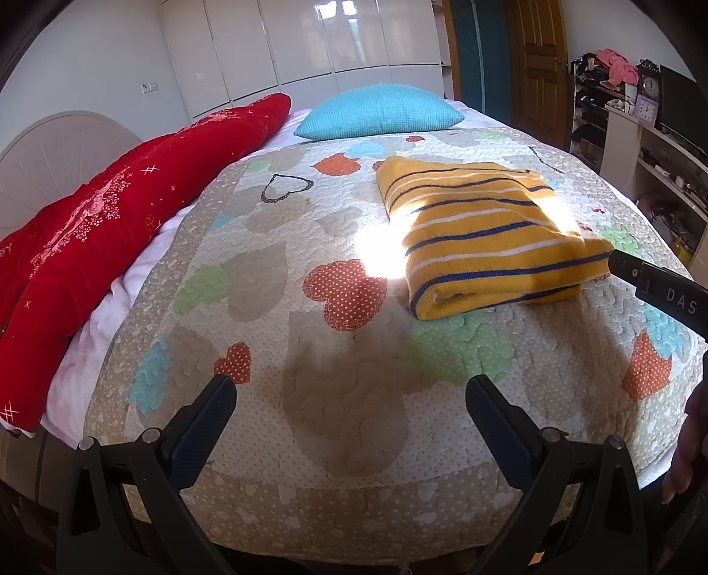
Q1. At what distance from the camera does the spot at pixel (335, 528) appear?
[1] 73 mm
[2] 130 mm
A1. 2

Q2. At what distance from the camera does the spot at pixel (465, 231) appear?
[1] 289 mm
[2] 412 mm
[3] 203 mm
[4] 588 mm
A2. 3

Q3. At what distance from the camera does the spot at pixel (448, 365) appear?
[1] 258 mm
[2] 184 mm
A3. 2

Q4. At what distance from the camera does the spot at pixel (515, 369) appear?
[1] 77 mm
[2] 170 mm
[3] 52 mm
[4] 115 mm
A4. 2

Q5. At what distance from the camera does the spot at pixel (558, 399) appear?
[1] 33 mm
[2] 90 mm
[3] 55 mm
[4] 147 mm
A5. 4

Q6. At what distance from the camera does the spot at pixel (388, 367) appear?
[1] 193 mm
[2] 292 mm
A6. 1

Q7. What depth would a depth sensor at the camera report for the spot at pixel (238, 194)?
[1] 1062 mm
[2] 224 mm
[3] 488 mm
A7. 3

